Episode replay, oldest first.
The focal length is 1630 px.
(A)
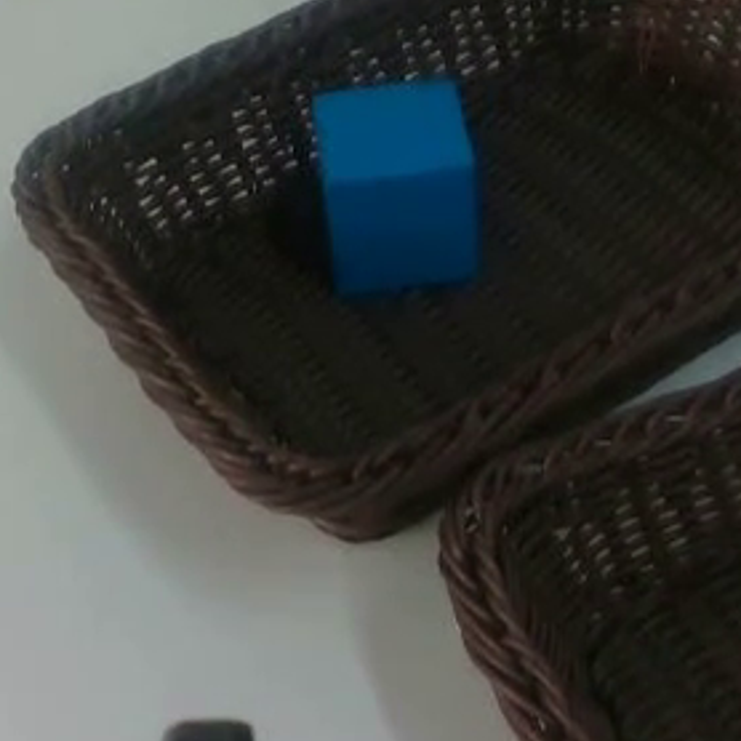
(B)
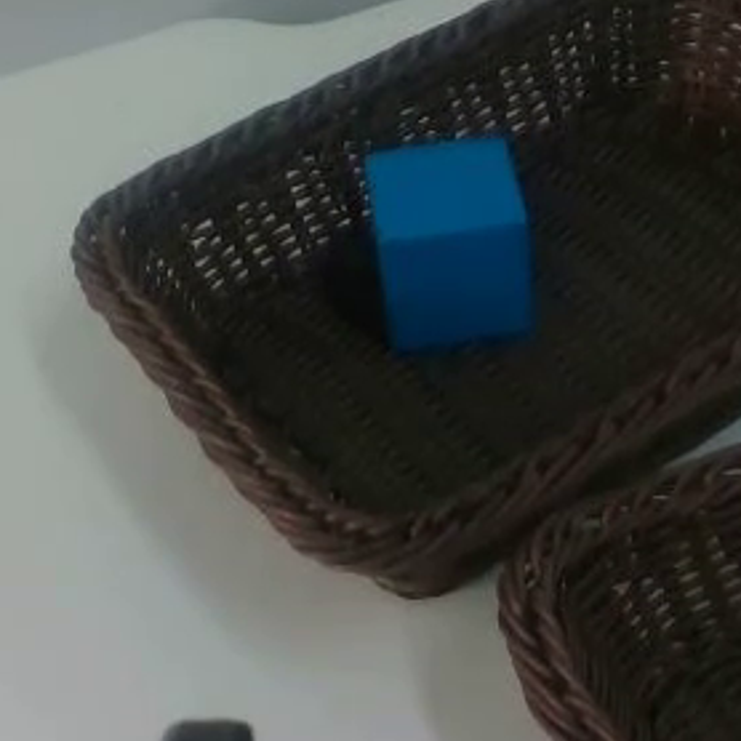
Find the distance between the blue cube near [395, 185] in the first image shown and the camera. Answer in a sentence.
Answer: In camera coordinates, the blue cube near [395, 185] in the first image shown has a depth of 522 millimetres.
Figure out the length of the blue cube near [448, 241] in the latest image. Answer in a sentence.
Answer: The maximum extent of the blue cube near [448, 241] in the latest image is roughly 70 millimetres.
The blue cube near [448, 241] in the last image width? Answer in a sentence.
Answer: A gripper closing on the blue cube near [448, 241] in the last image needs an opening of about 49 millimetres.
